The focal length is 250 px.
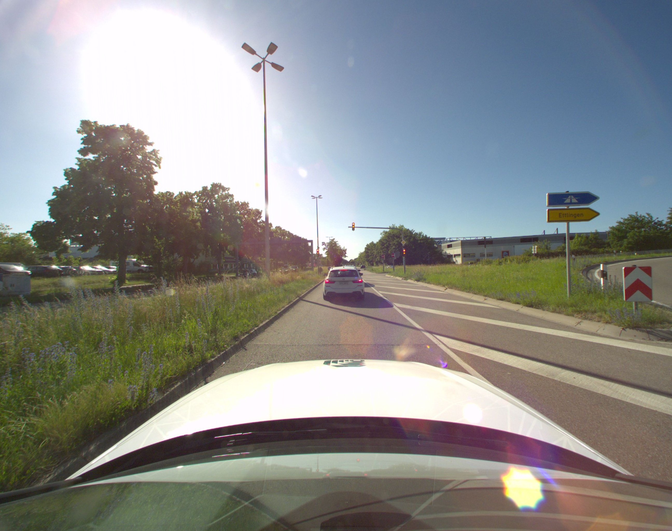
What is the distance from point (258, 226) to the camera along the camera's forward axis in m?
65.0

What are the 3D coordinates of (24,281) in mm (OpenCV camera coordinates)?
(-21901, 1194, 17397)

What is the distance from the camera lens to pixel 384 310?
27.4ft

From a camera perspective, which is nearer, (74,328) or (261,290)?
(74,328)

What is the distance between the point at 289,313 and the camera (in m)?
8.07

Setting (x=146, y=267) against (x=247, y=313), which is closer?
(x=247, y=313)

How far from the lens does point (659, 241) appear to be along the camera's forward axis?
152ft

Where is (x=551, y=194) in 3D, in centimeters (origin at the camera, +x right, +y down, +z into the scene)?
(635, -208, 758)

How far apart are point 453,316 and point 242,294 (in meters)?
7.26

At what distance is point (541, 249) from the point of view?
55.5m

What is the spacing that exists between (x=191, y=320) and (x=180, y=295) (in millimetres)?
1801

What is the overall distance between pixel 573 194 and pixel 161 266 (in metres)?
49.6

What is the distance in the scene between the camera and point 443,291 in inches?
535

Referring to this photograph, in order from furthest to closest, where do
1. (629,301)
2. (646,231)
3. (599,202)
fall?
(646,231), (599,202), (629,301)

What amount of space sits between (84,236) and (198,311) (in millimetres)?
25944

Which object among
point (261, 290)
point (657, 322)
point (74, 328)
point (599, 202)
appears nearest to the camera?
point (74, 328)

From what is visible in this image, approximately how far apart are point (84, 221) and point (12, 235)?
8453 cm

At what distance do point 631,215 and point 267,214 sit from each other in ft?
242

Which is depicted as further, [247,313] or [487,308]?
[487,308]

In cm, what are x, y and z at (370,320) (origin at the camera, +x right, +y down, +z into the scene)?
(81, 153, 693)

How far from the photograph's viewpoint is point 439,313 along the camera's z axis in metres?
7.80

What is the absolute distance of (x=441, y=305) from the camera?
923cm

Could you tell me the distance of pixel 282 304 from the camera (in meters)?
8.82
